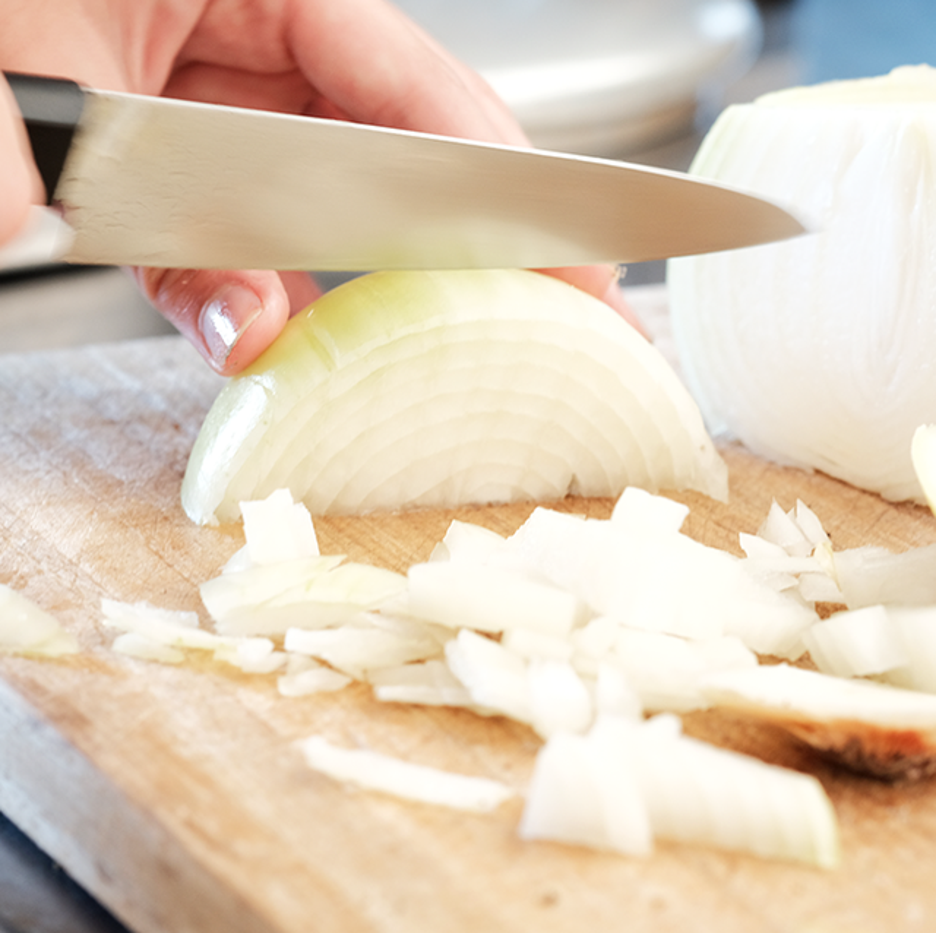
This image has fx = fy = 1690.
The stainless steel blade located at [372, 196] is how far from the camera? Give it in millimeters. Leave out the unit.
248
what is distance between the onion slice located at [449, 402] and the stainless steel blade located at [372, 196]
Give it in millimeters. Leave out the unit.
35
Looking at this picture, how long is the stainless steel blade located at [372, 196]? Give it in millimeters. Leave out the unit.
109
